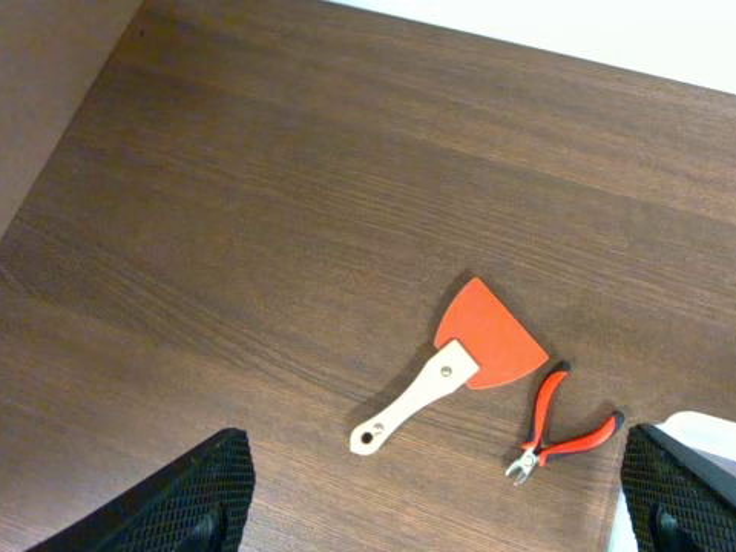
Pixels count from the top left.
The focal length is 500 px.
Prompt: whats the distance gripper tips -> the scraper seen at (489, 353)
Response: About 35.6 centimetres.

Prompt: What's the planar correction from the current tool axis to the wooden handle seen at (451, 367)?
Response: Right: 0.8 centimetres; down: 19.3 centimetres.

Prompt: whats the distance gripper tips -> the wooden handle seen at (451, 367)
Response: About 35.0 centimetres.

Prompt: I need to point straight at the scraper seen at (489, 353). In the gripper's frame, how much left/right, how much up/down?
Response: Right: 4.2 centimetres; down: 18.5 centimetres.

